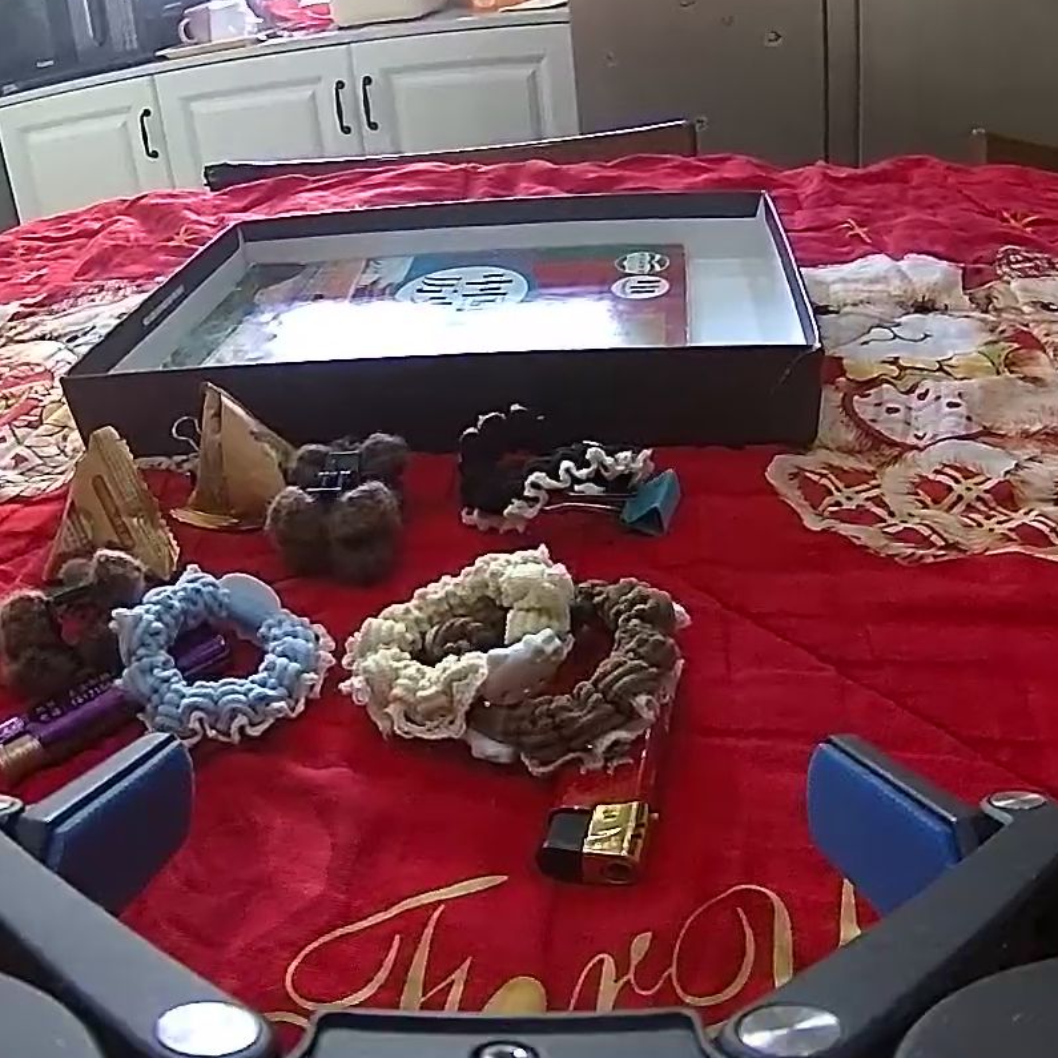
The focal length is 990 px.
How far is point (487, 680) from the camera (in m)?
0.25
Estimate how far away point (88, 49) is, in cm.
188.4
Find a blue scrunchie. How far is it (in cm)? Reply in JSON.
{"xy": [180, 705], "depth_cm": 25.8}
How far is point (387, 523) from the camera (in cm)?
32.4
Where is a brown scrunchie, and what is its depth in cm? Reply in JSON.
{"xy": [558, 729], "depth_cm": 23.8}
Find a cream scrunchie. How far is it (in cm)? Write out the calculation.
Position in the image: (417, 699)
Edges: (366, 710), (572, 578)
Size in the image = √((572 - 366)² + (710 - 578)²) = 245 px
Physical size ≈ 6.7 cm
Depth = focal length · physical size / size in the image = 990 · 6.7 / 245 = 27.1 cm
